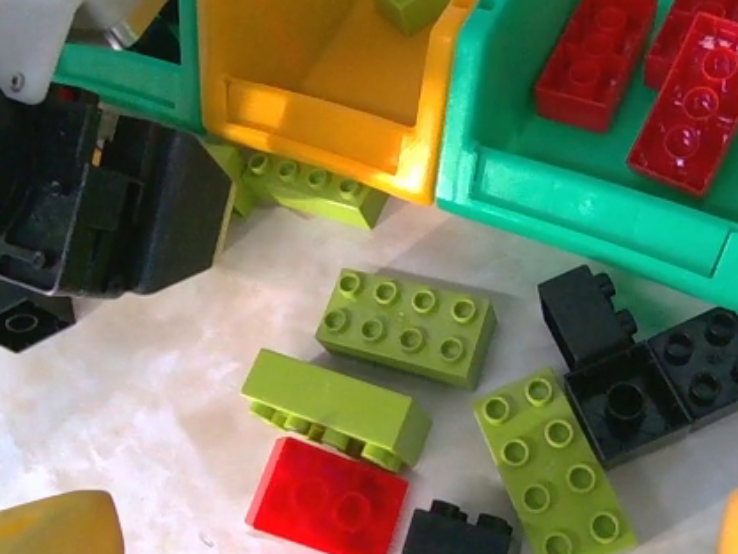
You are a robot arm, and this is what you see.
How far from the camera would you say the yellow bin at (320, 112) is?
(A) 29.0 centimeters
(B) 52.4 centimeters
(A)
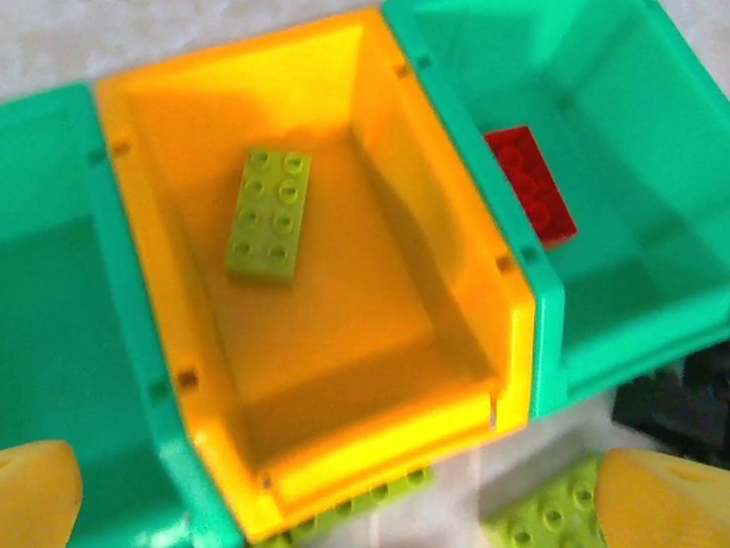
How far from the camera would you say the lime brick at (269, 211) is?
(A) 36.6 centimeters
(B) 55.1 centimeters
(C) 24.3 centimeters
(C)
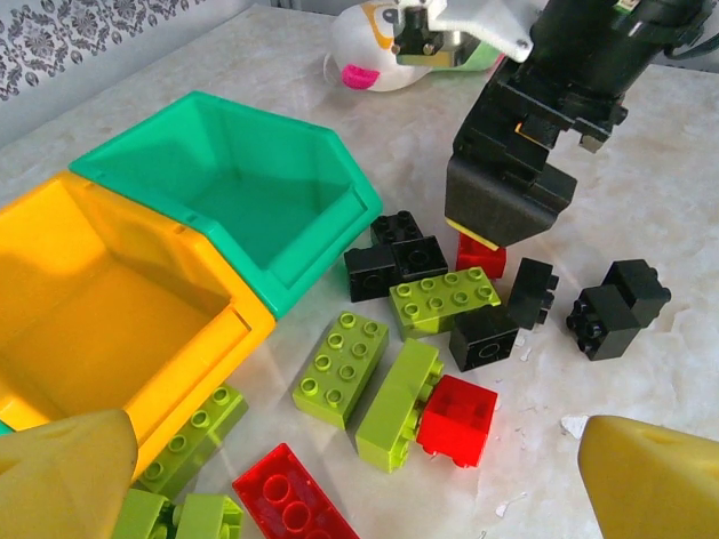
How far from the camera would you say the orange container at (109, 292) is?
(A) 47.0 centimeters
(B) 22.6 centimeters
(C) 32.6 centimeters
(C)
